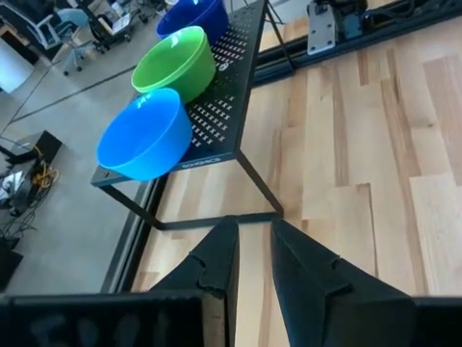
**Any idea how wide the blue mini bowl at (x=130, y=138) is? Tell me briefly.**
Probably around 9.9 cm.

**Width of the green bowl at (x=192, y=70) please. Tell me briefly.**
Roughly 10.2 cm.

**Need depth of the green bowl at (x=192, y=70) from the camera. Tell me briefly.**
The depth is 38.4 cm.

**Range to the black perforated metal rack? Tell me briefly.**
About 37.6 cm.

